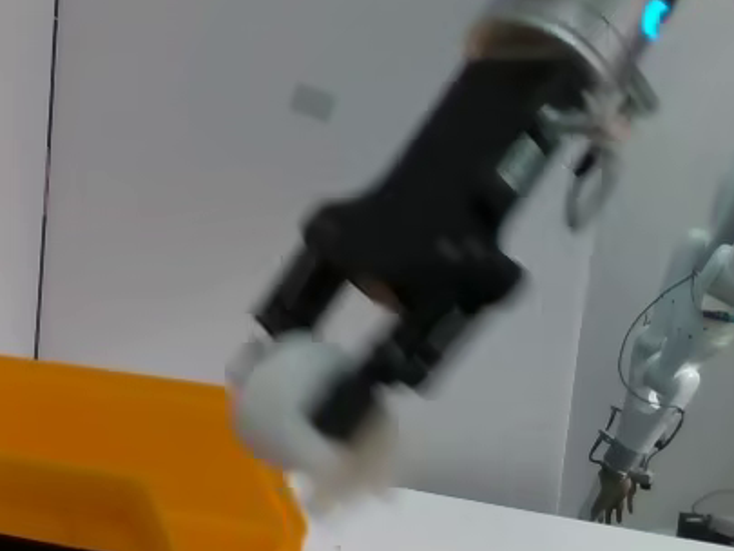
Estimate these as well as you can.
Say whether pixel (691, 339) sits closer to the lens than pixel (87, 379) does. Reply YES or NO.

NO

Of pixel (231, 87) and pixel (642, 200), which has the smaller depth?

Pixel (231, 87)

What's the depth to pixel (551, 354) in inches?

30.9 inches

